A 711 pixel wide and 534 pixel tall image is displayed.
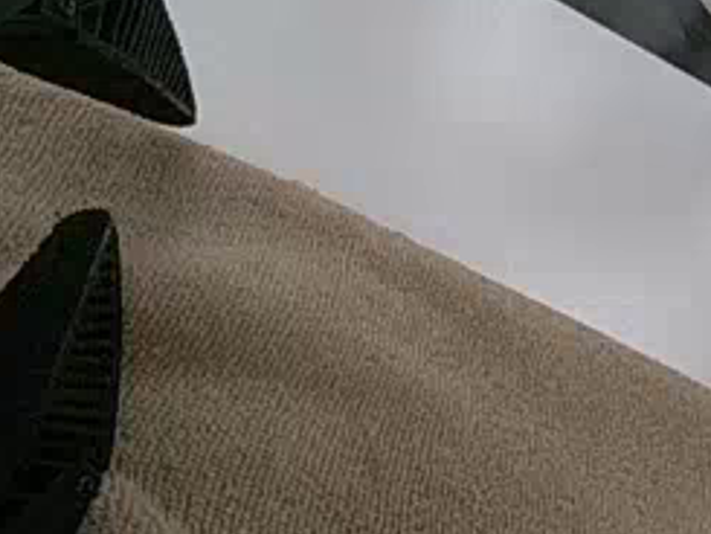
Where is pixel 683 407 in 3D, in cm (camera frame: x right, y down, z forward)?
(11.6, 5.0, 21.3)

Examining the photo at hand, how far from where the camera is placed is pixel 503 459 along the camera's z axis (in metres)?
0.177

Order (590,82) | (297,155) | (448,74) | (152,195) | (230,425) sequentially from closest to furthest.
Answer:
1. (230,425)
2. (152,195)
3. (297,155)
4. (448,74)
5. (590,82)

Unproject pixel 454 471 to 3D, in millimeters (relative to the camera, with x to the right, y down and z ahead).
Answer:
(27, 55, 170)

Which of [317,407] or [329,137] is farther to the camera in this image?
[329,137]

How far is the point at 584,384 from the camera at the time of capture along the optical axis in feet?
0.668

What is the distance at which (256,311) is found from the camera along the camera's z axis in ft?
0.572

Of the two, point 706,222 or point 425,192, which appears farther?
point 706,222

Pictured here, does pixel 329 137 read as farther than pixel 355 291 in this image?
Yes

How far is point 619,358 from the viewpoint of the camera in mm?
214

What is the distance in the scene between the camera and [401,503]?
0.162m

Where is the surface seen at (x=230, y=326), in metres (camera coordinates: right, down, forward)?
(-0.032, 0.015, 0.170)

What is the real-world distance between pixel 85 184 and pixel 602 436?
0.173m

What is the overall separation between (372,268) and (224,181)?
5.3 cm

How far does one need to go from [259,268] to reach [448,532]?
8.8cm

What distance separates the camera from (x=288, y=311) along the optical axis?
17.7cm

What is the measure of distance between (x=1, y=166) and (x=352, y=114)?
124mm

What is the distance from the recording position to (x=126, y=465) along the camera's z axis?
0.483ft

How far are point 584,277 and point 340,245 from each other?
4.46 inches

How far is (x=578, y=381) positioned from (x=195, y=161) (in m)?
0.142

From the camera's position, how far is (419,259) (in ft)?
0.669

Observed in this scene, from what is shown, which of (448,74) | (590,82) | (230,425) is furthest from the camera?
(590,82)

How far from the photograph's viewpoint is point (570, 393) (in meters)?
0.200
